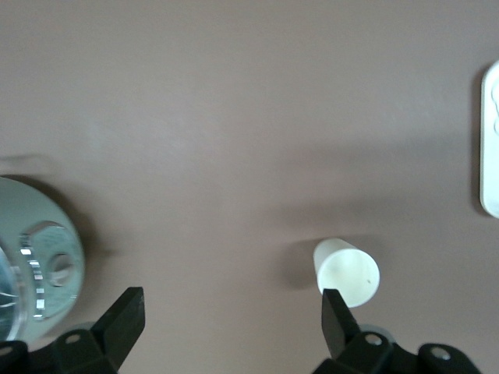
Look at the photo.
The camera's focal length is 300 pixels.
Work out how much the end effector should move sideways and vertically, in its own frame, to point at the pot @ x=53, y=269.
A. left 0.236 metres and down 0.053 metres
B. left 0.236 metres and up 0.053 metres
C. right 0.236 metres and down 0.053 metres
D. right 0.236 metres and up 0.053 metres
A. left 0.236 metres and down 0.053 metres
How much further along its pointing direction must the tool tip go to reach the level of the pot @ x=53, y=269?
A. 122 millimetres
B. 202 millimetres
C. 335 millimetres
B. 202 millimetres
